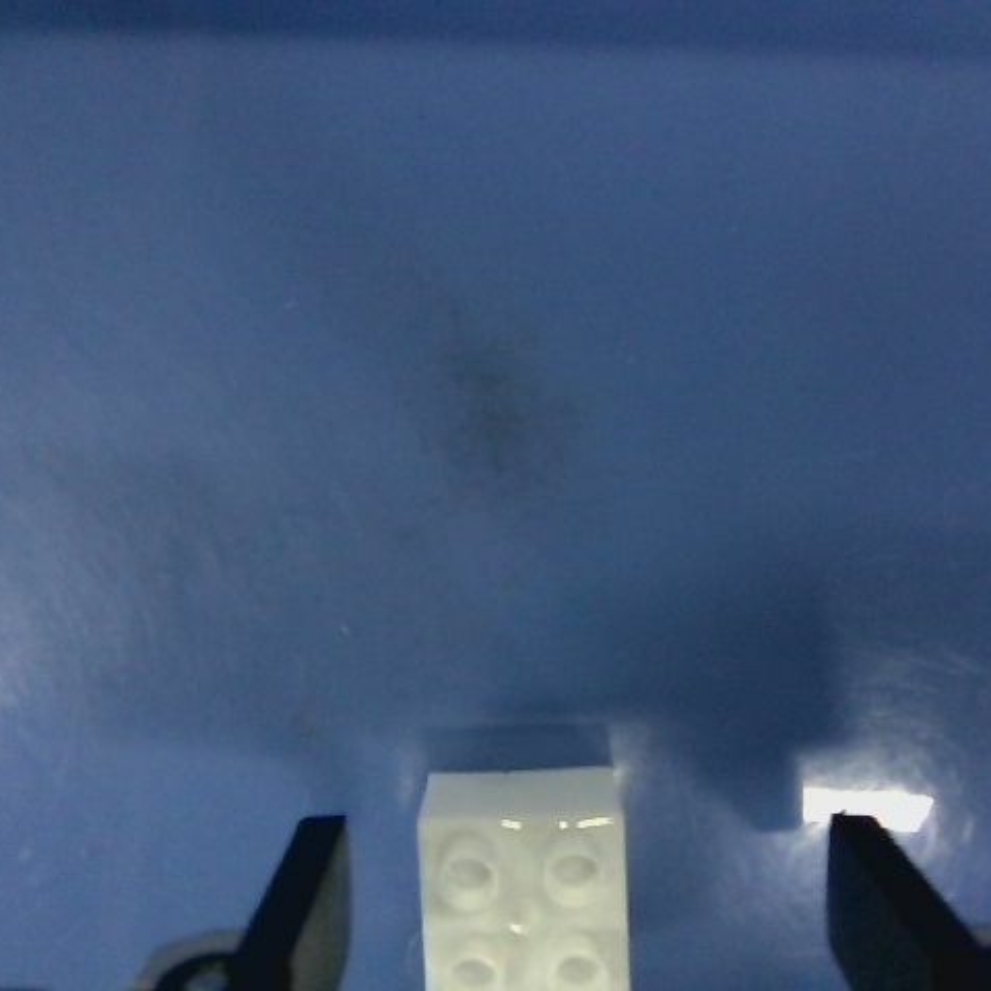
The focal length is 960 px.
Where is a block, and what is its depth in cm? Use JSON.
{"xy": [521, 847], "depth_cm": 14.6}
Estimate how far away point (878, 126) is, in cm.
15.0
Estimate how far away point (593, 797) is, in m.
0.150
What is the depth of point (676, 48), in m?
0.150
